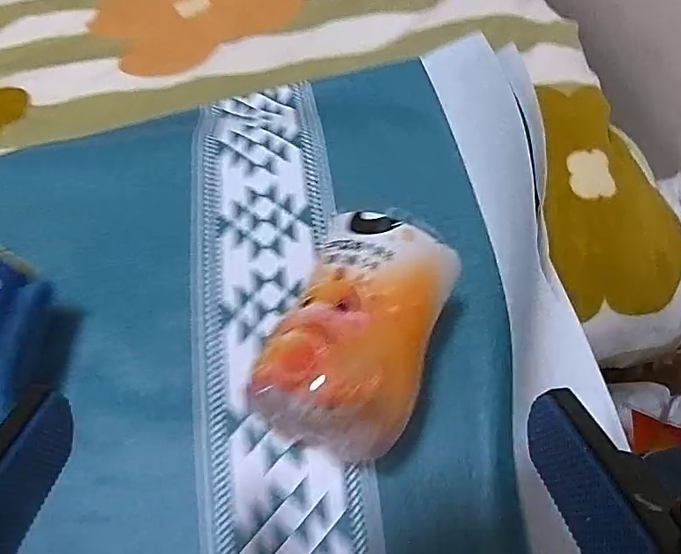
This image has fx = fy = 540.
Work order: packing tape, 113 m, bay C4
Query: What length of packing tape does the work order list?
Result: 113 m
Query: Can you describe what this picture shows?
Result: A shiny orange and white item lies on a teal cloth with a white patterned band, between two open gripper jaws, with flower-print fabric behind it.
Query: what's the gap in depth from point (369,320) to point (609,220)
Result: 21.7 cm
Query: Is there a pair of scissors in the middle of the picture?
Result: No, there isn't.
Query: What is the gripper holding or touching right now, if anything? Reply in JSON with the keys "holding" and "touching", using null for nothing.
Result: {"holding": null, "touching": null}
